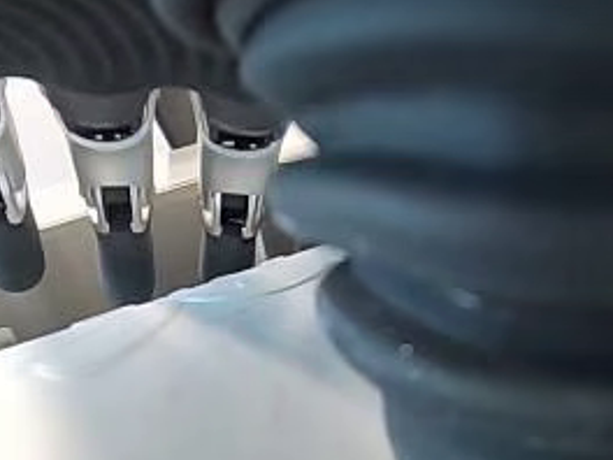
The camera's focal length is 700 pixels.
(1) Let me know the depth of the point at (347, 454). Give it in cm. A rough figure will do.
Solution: 8 cm
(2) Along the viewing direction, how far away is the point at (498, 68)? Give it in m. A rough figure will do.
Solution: 0.05 m
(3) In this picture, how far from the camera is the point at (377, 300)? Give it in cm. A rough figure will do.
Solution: 6 cm
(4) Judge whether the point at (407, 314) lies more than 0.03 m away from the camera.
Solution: yes
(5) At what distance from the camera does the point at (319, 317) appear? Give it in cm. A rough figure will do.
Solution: 7 cm
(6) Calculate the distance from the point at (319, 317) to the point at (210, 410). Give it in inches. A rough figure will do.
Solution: 1 in
